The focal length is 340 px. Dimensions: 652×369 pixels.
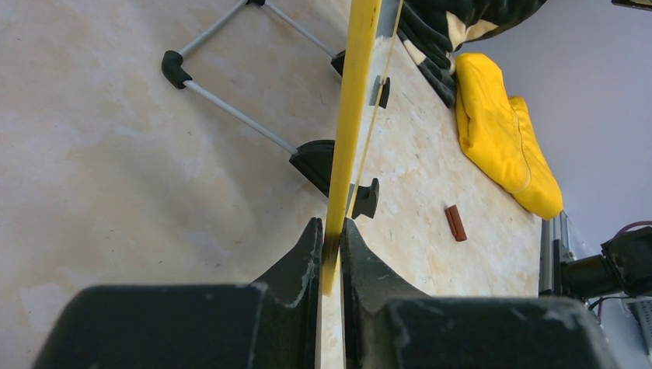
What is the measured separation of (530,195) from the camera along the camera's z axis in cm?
55.1

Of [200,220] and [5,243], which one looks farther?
[200,220]

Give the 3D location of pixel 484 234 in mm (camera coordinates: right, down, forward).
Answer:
(206, 64, 429)

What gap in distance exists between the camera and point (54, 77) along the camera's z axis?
165 mm

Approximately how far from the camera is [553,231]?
667 mm

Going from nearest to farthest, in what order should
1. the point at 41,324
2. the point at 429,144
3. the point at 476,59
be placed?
the point at 41,324
the point at 429,144
the point at 476,59

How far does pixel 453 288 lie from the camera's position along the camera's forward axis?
0.323m

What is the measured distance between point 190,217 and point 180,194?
1.4 centimetres

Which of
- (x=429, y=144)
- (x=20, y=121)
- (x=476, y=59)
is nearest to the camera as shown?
(x=20, y=121)

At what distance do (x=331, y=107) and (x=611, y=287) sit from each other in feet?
1.716

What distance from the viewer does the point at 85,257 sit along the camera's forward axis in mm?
142

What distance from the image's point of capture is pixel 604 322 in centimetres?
62.3

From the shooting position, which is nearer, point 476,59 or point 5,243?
point 5,243

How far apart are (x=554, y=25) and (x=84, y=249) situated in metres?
0.867

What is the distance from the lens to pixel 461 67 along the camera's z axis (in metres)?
0.594

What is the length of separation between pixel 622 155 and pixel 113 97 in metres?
0.926

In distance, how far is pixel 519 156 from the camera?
1.831ft

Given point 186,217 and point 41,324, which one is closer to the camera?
point 41,324

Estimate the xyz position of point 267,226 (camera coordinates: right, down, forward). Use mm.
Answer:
(-36, 26, 211)

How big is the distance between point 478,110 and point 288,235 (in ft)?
1.447

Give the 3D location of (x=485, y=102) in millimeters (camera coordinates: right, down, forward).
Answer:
(269, -138, 559)

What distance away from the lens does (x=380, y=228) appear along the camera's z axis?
28.7cm
